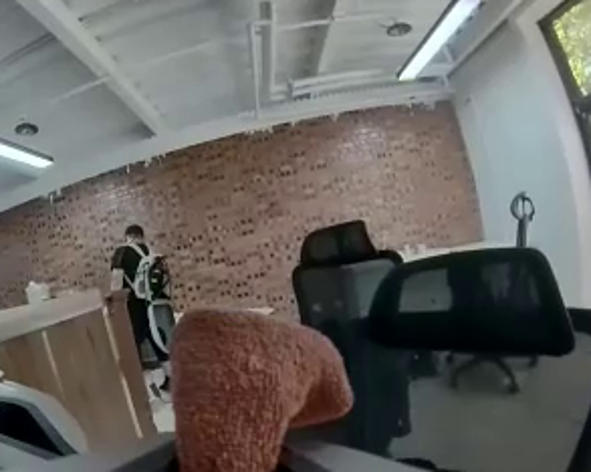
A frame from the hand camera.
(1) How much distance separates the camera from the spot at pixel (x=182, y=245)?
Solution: 10 ft.
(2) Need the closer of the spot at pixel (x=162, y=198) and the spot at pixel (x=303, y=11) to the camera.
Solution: The spot at pixel (x=303, y=11).
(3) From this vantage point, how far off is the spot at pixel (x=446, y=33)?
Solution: 7 ft.
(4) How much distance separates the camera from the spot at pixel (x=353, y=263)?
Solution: 4 ft.
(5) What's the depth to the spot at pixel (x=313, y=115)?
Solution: 11 ft.
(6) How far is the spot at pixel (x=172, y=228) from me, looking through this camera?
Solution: 10 ft.
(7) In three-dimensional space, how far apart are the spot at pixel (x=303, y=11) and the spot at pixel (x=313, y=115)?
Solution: 4 ft.
